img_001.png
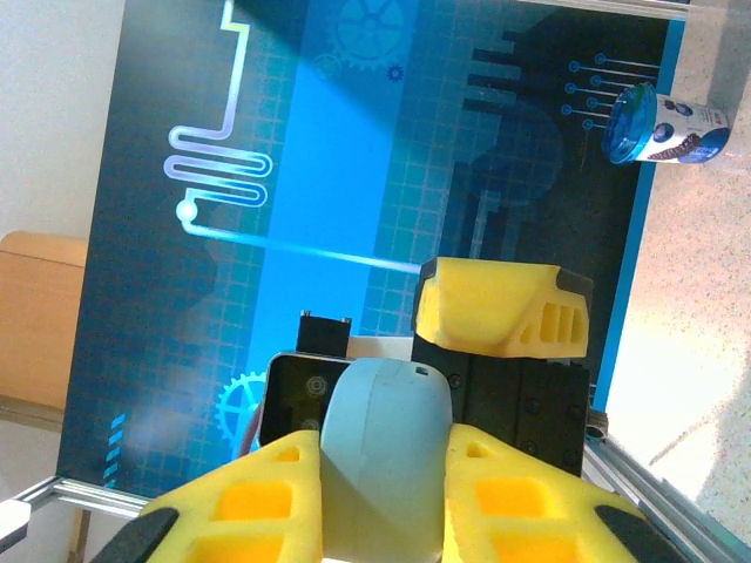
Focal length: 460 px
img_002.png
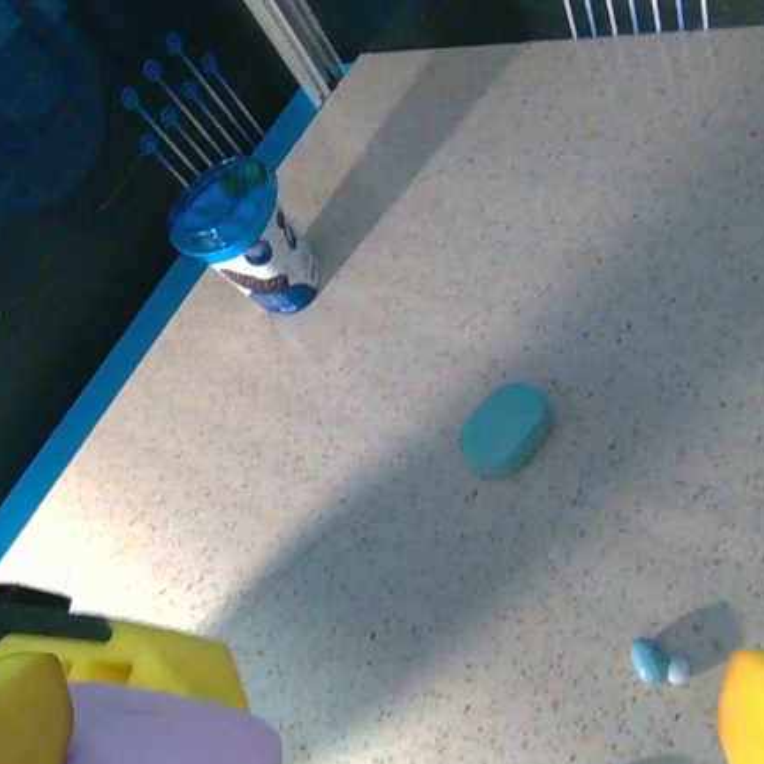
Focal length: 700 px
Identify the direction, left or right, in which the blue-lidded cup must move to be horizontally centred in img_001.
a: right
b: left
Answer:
b
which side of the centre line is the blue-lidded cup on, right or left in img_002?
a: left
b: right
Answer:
a
